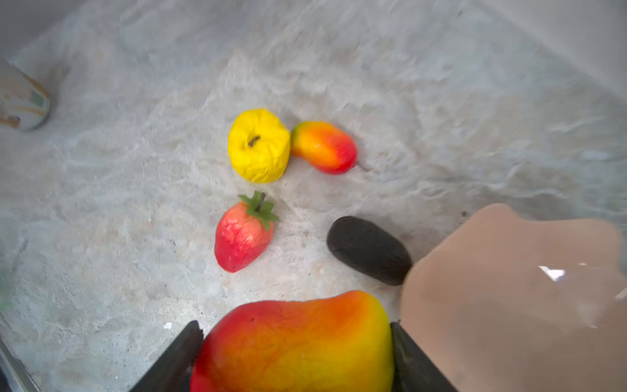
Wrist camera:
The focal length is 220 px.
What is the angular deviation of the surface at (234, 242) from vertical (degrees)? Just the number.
61

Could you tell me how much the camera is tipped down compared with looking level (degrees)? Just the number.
76

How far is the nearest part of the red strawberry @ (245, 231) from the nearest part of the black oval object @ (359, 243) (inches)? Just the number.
2

